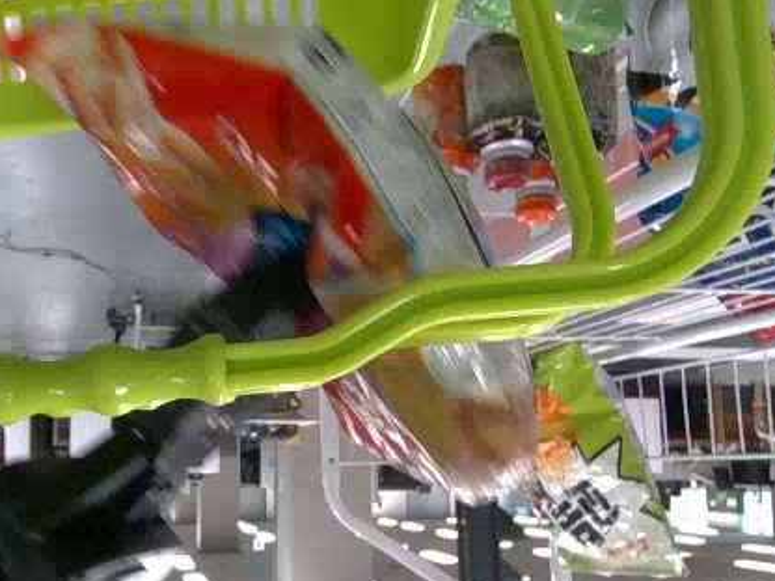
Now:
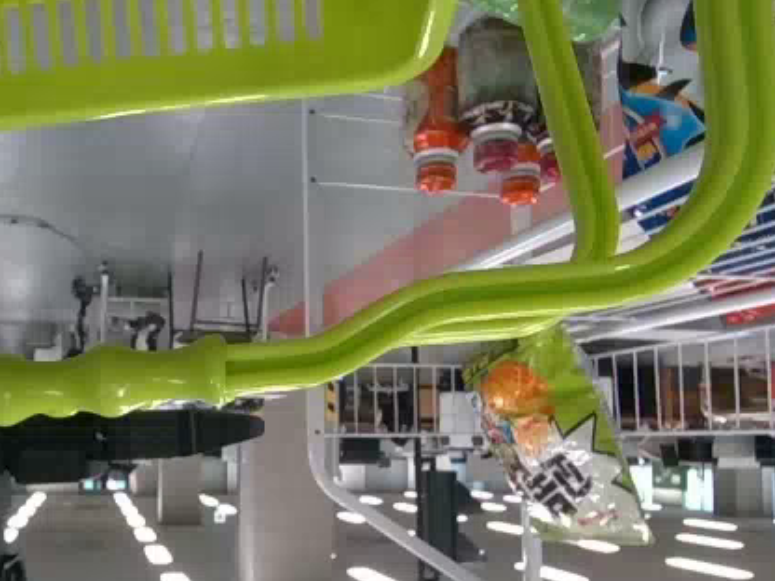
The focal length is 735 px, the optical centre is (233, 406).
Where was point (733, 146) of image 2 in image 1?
moved
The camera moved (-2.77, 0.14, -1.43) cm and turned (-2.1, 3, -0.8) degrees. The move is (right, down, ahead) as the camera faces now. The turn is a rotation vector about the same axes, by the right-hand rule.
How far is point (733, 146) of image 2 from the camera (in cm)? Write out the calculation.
Same point in image 1: it moved, so can't triangulate
Depth ≈ 13.5 cm
